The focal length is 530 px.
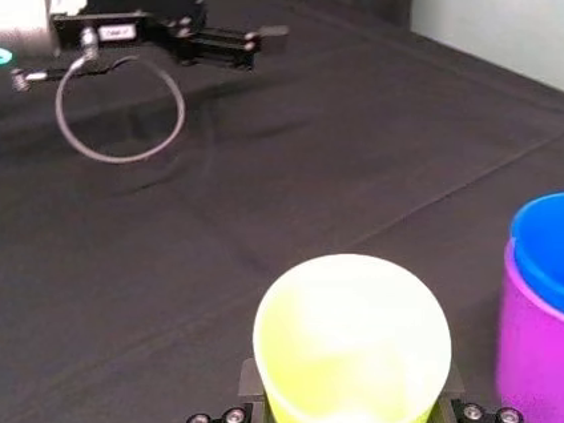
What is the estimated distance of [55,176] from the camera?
16.41 inches

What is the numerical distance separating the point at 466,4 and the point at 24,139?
711 millimetres

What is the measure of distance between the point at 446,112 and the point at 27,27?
32.6cm

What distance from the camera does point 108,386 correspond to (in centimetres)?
26.2

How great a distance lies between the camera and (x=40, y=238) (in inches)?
14.06

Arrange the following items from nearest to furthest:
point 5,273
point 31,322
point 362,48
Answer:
1. point 31,322
2. point 5,273
3. point 362,48

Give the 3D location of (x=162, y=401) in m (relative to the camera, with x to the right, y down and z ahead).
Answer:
(-0.056, 0.090, 0.253)

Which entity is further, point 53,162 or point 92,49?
point 53,162

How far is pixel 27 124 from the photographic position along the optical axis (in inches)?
19.25

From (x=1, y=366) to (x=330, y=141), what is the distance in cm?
27.4

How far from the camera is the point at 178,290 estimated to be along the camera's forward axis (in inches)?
12.19

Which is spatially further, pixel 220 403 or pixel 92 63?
pixel 92 63

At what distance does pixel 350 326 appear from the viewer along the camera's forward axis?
0.18 m

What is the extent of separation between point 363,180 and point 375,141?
2.19 inches

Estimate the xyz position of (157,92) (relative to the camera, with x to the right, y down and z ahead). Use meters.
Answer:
(-0.121, -0.117, 0.521)

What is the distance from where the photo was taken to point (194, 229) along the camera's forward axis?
1.155ft

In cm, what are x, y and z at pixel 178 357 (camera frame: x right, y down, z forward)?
(-5.3, 7.5, 27.3)

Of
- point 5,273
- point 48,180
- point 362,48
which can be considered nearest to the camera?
point 5,273

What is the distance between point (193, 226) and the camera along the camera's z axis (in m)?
0.35

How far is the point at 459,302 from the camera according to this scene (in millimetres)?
284

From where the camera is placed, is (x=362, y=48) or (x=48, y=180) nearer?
(x=48, y=180)

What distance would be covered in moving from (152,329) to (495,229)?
0.22 meters

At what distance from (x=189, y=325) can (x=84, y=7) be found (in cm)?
21.2
